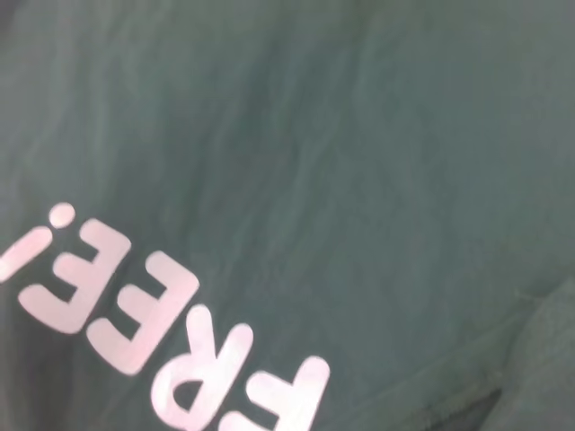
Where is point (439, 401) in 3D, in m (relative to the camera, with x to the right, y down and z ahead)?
(0.058, 0.073, 0.217)

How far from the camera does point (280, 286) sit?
0.819 ft

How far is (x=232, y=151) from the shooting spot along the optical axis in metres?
0.286

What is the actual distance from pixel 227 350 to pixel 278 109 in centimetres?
13.0

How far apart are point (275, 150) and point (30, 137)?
5.66 inches

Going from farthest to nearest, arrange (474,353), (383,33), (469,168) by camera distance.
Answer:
(383,33)
(469,168)
(474,353)

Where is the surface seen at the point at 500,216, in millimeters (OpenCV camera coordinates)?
(94, -1, 247)

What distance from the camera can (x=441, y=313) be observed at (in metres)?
0.232

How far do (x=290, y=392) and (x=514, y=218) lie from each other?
125 millimetres

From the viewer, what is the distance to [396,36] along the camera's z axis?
29.9 cm

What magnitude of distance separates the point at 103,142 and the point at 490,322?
218mm

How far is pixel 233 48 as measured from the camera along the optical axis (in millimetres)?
316

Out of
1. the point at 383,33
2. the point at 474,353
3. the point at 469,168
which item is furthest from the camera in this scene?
the point at 383,33

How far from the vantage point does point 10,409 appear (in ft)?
0.816

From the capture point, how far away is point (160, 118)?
303mm

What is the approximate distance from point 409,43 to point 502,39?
1.87 inches

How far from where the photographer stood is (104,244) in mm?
276

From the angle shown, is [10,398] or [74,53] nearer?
[10,398]

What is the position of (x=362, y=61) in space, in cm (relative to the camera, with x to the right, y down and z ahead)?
(3.8, -8.5, 29.6)

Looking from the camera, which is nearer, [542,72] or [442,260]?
[442,260]

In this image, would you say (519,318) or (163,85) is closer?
(519,318)

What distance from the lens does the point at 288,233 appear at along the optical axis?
260 mm

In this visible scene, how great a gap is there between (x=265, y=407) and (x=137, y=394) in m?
0.058
